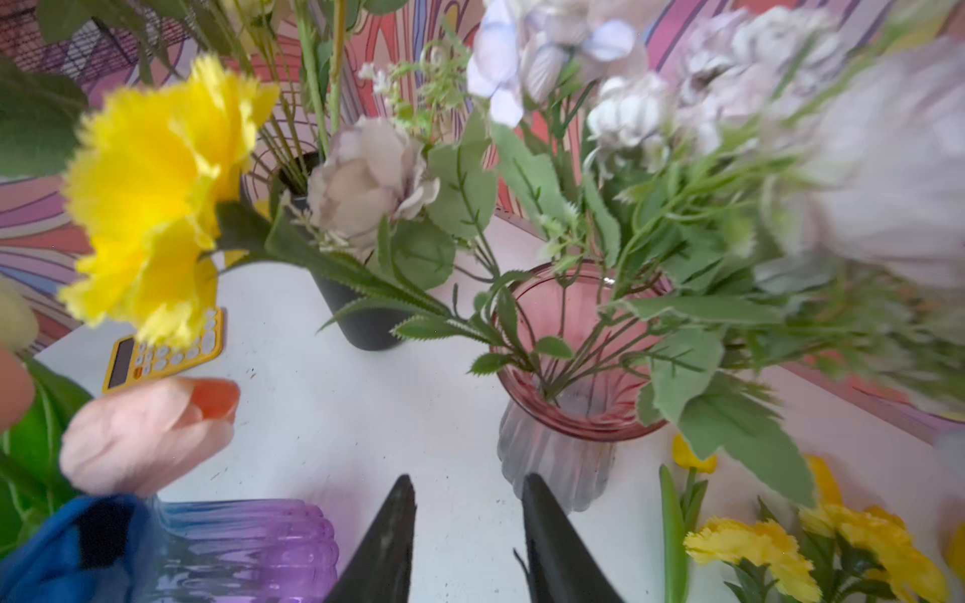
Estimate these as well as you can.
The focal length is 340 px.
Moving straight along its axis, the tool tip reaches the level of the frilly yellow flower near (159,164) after 0.02 m.
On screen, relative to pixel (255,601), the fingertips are higher.
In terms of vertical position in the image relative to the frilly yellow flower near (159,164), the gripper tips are further down.
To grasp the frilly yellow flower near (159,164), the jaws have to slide left.
